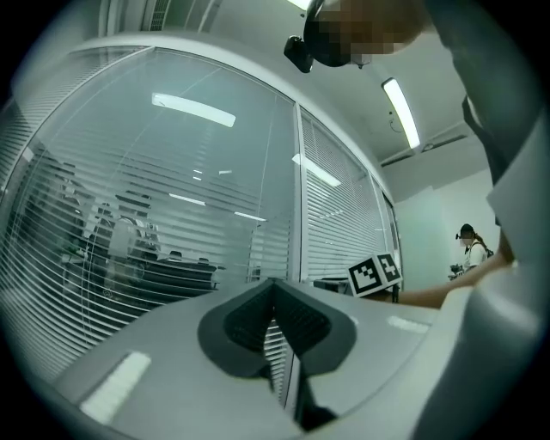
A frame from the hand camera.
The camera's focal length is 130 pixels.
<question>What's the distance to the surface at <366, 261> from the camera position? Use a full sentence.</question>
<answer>The scene depth at the surface at <366, 261> is 0.202 m.</answer>
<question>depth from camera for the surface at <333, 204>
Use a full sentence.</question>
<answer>The z-distance from the camera to the surface at <333, 204> is 0.642 m.</answer>
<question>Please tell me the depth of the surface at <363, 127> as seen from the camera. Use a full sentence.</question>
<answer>The surface at <363, 127> has a depth from the camera of 1.521 m.</answer>
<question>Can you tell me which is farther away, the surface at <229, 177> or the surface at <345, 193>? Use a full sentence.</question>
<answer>Out of the surface at <229, 177> and the surface at <345, 193>, the one further from the camera is the surface at <345, 193>.</answer>
